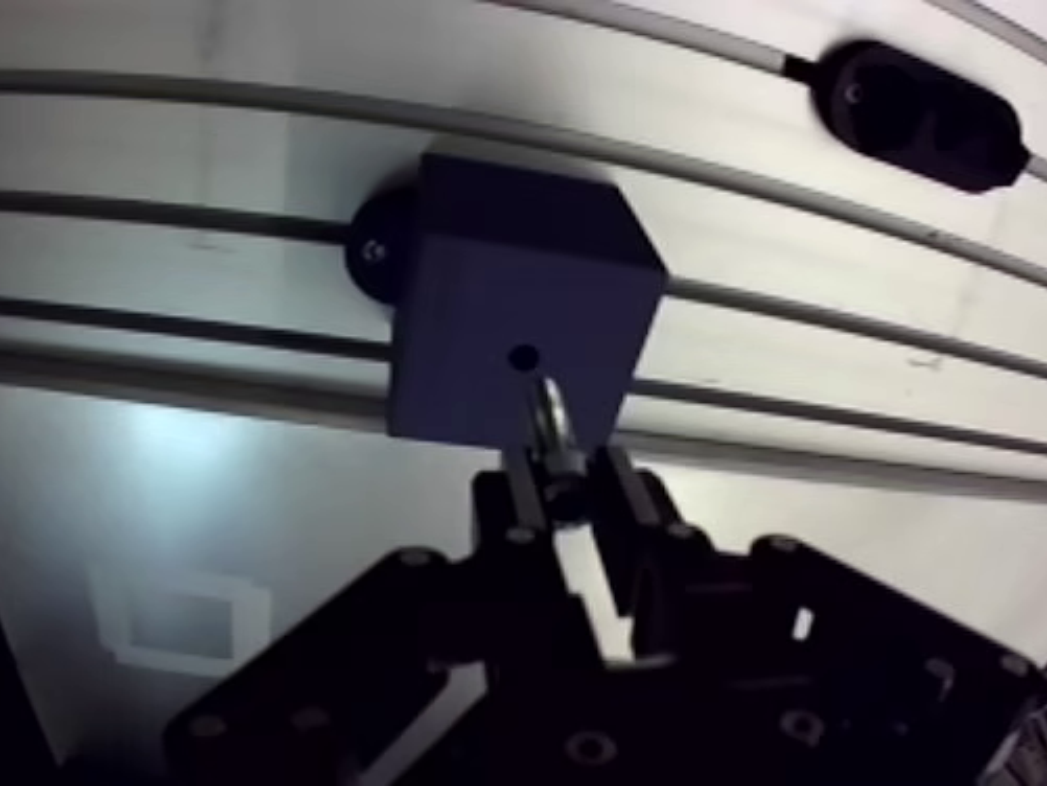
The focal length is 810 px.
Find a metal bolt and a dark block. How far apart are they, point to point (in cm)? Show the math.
Metal bolt: at (205, 726), depth ≈ 9.2 cm
Dark block: at (536, 262), depth ≈ 22.6 cm
Offset in the image plane ≈ 10.0 cm
Depth offset = 22.6 - 9.2 = 13.4 cm
Distance = sqrt(offset in the image plane^2 + depth offset^2) = sqrt(10.0^2 + 13.4^2) = 16.7 cm
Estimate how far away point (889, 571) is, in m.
0.408
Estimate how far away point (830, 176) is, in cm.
28.0
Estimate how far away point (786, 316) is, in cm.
32.1
